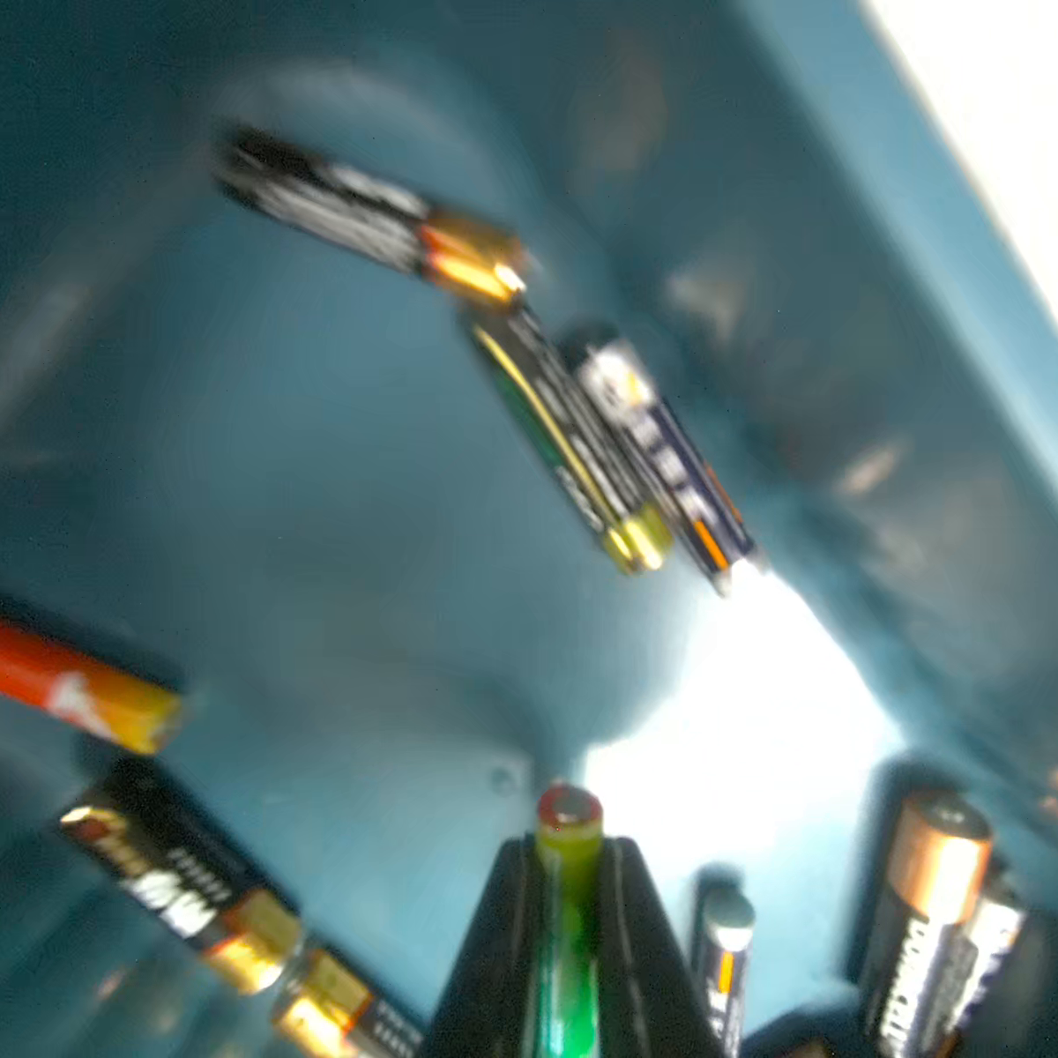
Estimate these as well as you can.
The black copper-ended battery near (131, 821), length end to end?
around 5.0 cm

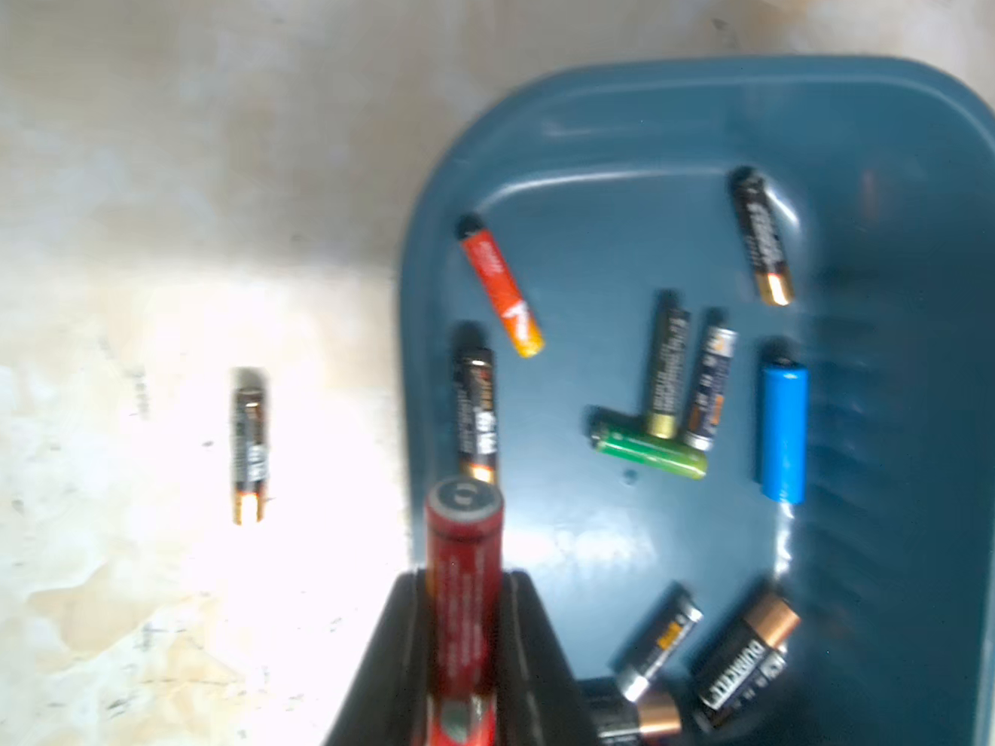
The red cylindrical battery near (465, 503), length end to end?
around 3.6 cm

